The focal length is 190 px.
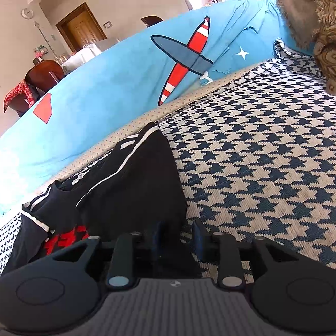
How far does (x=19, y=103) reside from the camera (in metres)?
1.273

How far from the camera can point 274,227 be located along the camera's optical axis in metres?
0.128

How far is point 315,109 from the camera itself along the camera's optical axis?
183 millimetres

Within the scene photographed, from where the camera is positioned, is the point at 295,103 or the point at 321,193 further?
the point at 295,103

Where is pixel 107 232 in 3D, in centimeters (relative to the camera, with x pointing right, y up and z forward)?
(-6.5, -6.8, 18.9)

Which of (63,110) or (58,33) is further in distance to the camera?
(58,33)

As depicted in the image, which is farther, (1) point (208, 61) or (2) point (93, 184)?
(1) point (208, 61)

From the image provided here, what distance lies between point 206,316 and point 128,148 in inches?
10.58

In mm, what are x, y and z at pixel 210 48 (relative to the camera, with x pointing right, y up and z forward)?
(79, 232, 314)

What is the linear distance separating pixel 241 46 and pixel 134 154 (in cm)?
30.5

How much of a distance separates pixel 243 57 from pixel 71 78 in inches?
13.64

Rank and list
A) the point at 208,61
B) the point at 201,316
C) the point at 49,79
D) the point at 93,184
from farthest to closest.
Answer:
the point at 49,79 → the point at 208,61 → the point at 93,184 → the point at 201,316

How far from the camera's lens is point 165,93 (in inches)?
13.57

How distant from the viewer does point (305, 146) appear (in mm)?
159

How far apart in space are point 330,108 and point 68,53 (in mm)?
4022

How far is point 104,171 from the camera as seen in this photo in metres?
0.280

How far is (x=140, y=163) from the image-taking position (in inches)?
9.41

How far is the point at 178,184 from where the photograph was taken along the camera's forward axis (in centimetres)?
19.6

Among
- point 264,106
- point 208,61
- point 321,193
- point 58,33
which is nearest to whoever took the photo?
point 321,193

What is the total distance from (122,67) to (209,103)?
0.177 meters

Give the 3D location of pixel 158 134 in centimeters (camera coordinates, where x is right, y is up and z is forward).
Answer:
(-1.3, 4.6, 25.8)

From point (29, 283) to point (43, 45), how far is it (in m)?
3.188

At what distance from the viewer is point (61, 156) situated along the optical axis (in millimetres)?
372
